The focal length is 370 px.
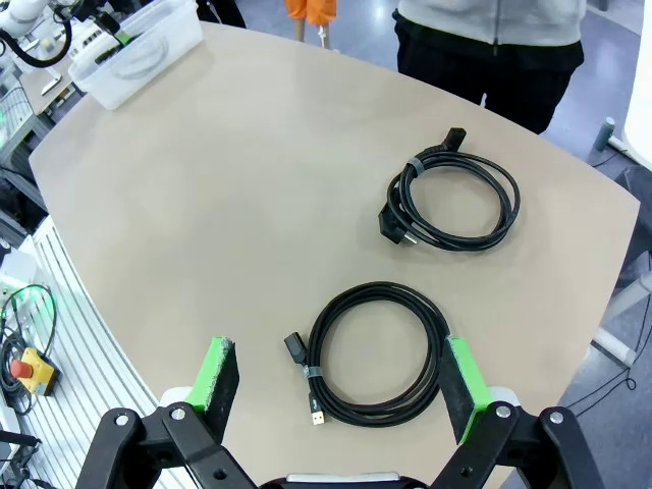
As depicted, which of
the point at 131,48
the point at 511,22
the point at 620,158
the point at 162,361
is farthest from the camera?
the point at 620,158

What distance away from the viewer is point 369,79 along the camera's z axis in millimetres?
563

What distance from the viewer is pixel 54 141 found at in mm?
740

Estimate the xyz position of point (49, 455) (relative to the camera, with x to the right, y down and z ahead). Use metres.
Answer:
(-0.592, 0.431, 0.535)

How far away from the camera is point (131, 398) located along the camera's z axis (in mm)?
560

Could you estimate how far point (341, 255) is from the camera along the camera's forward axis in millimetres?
435

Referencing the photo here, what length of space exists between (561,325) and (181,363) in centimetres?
44.6

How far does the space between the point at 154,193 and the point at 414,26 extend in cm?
57.9

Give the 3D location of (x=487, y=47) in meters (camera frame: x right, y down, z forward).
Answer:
(0.300, -0.385, 0.566)

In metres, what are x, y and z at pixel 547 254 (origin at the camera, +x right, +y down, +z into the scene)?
(0.261, 0.000, 0.381)

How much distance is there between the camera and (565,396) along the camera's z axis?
1.010m

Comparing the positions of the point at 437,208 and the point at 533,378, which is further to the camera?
the point at 437,208

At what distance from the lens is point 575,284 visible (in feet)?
1.177

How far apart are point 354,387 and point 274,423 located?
3.72 inches

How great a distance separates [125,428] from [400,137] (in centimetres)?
49.1

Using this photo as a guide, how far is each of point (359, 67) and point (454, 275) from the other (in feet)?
1.326

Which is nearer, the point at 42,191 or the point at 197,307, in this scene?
the point at 197,307

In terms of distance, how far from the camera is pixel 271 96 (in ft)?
1.942

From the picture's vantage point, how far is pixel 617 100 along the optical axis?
4.839ft

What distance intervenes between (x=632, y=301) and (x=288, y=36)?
2343 mm

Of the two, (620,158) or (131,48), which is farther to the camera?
(620,158)

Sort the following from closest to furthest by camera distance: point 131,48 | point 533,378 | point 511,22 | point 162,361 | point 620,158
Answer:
point 533,378, point 162,361, point 511,22, point 131,48, point 620,158

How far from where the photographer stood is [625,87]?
1.501 meters
